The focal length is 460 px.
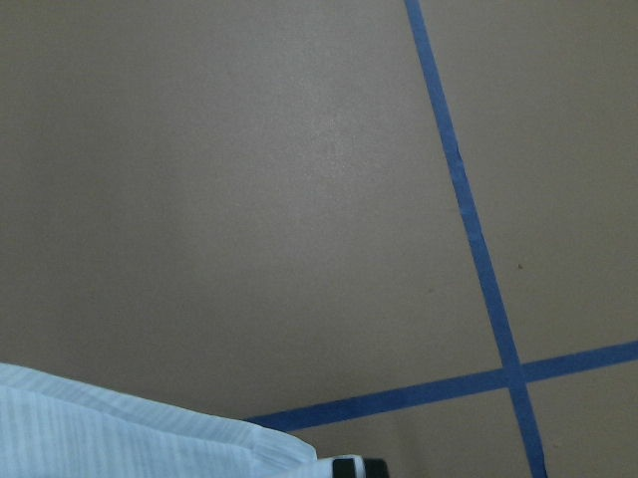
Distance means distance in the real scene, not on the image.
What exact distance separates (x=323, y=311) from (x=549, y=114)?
19.5cm

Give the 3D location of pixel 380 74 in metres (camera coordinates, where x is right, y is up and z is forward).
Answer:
(0.038, 0.104, 0.294)

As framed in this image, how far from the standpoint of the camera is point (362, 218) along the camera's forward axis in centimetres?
26.4

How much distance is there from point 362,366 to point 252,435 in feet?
0.210

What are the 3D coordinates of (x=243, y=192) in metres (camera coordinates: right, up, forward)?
(-0.044, 0.026, 0.263)

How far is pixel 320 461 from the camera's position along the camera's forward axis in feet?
0.722

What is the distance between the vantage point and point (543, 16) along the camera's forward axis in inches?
12.60

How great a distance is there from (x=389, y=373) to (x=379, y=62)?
0.193m

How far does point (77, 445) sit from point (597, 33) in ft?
1.322

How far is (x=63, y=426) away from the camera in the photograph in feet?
0.706

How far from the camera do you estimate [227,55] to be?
0.288 meters

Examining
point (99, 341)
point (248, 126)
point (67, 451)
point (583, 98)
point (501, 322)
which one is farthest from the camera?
point (583, 98)

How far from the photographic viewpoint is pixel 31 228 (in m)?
0.246

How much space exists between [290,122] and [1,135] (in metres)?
0.164

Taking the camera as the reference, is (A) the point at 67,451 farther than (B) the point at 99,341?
No

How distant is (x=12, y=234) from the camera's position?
9.61 inches

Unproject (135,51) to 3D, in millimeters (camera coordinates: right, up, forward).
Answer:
(-114, 115, 283)

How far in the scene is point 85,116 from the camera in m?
0.268

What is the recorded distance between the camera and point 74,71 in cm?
27.5

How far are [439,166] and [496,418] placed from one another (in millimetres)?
144

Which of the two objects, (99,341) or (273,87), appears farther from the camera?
(273,87)

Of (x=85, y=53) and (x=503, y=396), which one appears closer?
(x=503, y=396)

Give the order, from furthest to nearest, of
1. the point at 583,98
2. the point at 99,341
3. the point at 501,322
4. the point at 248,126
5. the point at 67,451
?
the point at 583,98, the point at 248,126, the point at 501,322, the point at 99,341, the point at 67,451
